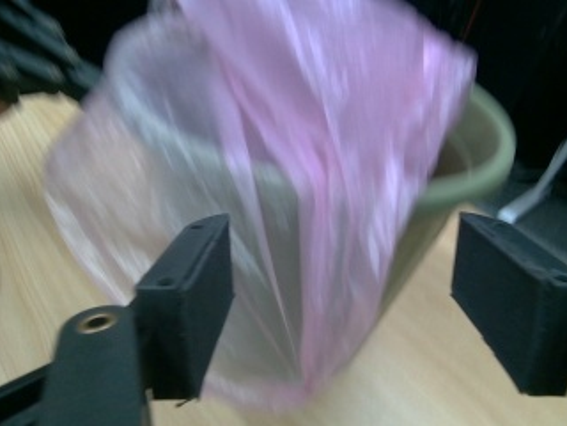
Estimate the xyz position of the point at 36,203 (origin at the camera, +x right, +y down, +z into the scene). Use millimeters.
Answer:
(-240, -10, 392)

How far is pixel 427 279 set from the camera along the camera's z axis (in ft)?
1.250

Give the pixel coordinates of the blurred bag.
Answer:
[309, 134]

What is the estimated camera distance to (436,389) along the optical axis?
0.292 meters

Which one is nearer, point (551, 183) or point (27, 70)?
point (27, 70)

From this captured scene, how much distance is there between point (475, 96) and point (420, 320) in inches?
7.91

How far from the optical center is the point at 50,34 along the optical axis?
266mm

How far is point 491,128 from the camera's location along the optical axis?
211 mm

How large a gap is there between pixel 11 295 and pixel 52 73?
17.4cm

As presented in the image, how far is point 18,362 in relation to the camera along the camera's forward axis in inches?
10.75

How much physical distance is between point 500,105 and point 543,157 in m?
0.476

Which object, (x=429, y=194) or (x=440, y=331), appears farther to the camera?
(x=440, y=331)

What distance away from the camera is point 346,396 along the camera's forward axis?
0.280 metres

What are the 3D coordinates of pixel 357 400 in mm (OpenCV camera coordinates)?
(54, 137, 279)

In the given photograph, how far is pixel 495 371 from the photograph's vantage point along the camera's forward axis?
1.016 ft

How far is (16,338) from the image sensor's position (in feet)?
0.938

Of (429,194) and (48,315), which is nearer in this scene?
(429,194)
